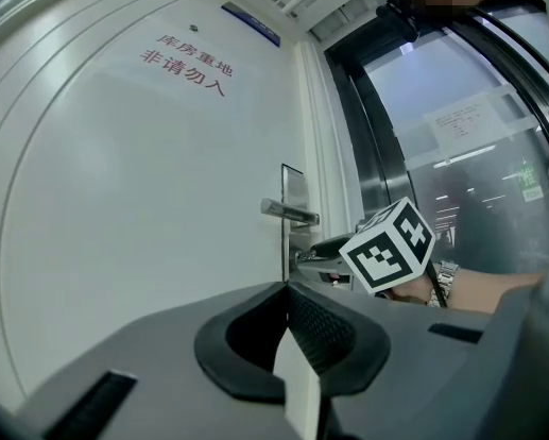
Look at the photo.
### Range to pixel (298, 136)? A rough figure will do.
40 cm from the camera.

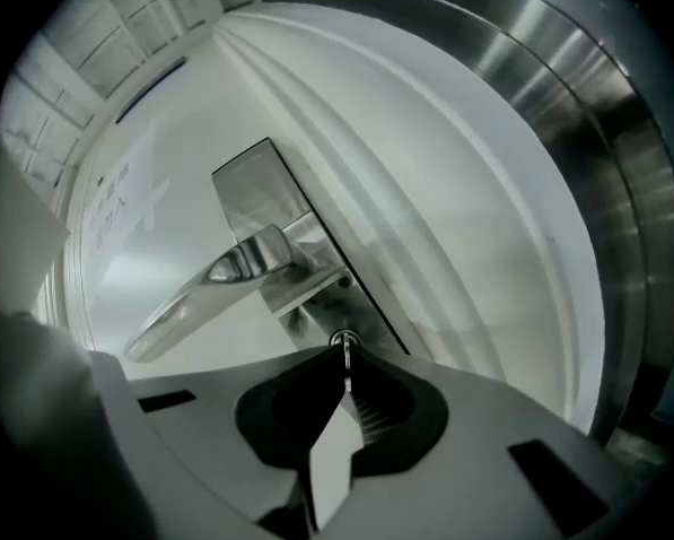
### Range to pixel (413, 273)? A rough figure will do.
10 cm from the camera.

